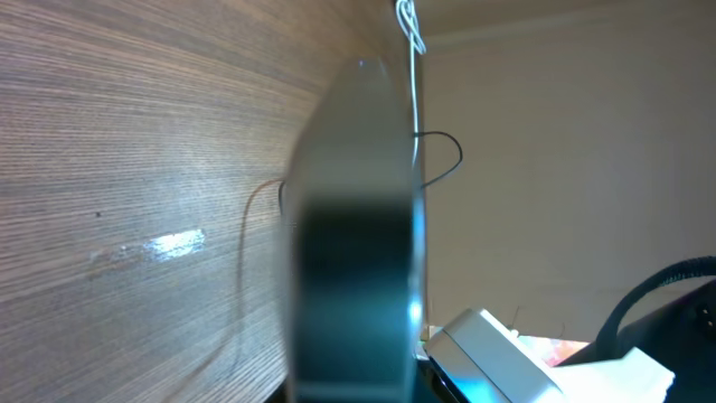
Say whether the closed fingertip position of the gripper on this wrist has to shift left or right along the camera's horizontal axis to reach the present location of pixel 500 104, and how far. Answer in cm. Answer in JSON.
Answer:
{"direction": "right", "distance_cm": 33.9}

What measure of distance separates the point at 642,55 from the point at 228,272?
35.57 inches

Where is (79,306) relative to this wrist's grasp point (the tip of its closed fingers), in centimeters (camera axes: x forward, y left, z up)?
(11.8, 16.5, -2.8)

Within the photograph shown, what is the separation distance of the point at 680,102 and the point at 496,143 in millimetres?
360

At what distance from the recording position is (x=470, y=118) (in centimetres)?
89.0

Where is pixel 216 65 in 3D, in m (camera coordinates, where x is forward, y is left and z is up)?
(0.310, 0.122, 0.118)

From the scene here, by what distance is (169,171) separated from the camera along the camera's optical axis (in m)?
0.27

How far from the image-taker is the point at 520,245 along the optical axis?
86.7 cm

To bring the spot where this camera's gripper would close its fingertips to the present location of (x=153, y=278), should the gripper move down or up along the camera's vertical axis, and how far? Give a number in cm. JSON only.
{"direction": "down", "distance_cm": 2.0}

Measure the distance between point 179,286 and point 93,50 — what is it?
6.64 inches

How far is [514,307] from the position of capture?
0.89 m

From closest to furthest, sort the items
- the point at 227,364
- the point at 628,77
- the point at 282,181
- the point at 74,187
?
the point at 74,187 → the point at 227,364 → the point at 282,181 → the point at 628,77

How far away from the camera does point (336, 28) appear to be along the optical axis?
20.03 inches

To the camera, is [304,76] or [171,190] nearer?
[171,190]

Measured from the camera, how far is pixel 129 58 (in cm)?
24.0

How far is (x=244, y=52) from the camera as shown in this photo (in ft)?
1.12

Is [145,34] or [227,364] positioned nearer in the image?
[145,34]

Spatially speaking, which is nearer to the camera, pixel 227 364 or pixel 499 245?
pixel 227 364

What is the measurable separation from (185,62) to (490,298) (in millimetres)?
854

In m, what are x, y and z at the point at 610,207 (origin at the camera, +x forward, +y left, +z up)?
(0.791, -0.554, -0.012)

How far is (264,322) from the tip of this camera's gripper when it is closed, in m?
0.30

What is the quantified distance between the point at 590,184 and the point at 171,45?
0.85m

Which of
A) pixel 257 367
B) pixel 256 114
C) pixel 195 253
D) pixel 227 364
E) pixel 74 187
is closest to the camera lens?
pixel 257 367

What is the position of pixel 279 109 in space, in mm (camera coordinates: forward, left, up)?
(391, 86, 100)

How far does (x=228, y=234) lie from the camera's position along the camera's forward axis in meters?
0.32

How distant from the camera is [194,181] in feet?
0.95

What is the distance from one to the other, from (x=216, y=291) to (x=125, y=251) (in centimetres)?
9.0
